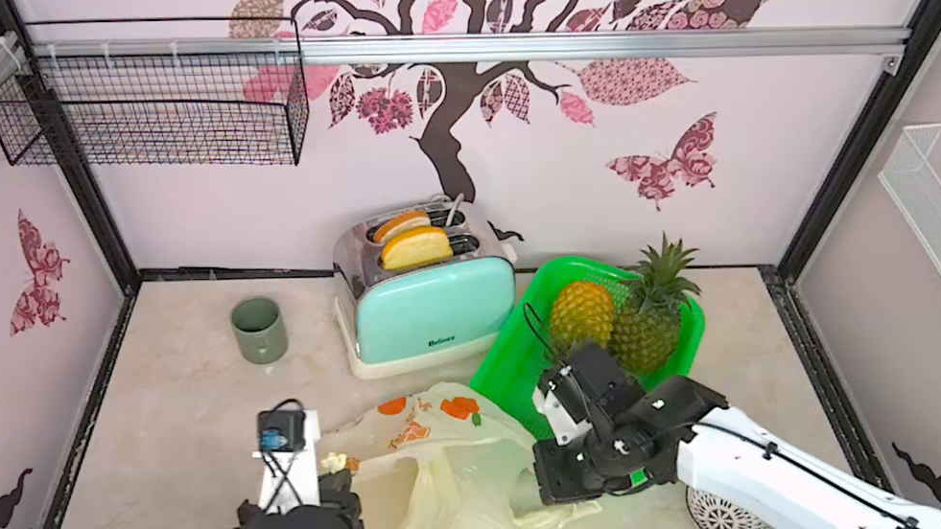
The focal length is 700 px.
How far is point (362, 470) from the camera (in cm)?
78.5
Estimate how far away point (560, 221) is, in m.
1.211
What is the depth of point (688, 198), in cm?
116.5
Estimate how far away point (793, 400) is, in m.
1.066
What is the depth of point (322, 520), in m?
0.460
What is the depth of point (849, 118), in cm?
105.4
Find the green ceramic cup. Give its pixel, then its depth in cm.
(257, 323), 108.0 cm
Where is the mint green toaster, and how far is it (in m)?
(432, 318), 0.986 m
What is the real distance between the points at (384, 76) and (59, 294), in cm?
59.0
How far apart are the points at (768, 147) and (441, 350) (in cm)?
60.9
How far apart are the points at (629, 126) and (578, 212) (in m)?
0.179
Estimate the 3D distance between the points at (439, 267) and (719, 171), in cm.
51.2
